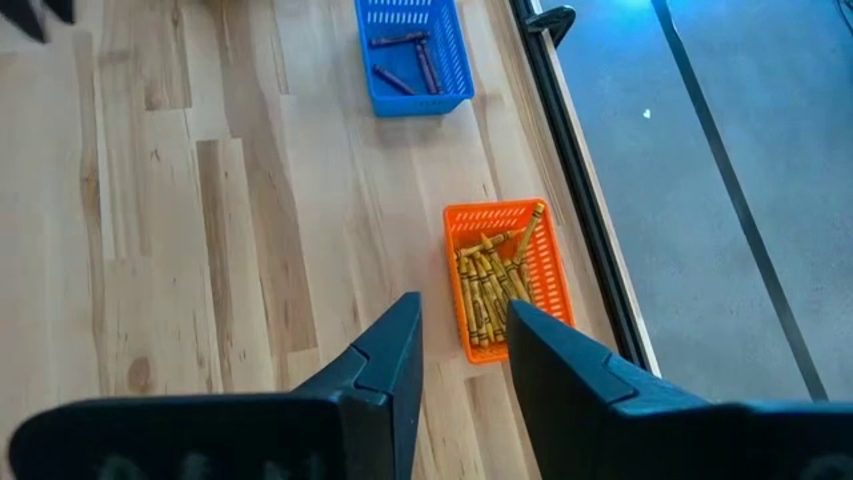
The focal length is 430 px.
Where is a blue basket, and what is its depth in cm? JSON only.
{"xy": [401, 20], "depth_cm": 52.6}
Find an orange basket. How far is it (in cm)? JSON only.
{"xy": [496, 218], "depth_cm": 45.0}
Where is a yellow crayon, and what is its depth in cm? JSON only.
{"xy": [540, 206], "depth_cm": 44.5}
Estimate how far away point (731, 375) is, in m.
1.525
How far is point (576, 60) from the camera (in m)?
1.765
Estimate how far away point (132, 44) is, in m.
0.454
